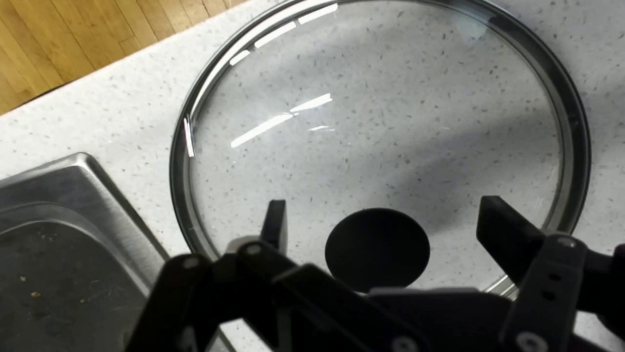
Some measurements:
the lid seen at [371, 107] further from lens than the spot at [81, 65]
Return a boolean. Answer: false
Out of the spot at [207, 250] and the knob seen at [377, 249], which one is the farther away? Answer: I'd go with the spot at [207, 250].
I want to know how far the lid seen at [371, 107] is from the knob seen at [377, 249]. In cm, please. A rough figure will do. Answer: Somewhere around 9 centimetres.
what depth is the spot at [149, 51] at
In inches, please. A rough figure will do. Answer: About 9 inches.
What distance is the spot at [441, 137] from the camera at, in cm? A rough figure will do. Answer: Roughly 24 centimetres from the viewpoint.
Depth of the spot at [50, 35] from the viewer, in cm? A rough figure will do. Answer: The camera is 110 centimetres from the spot at [50, 35].
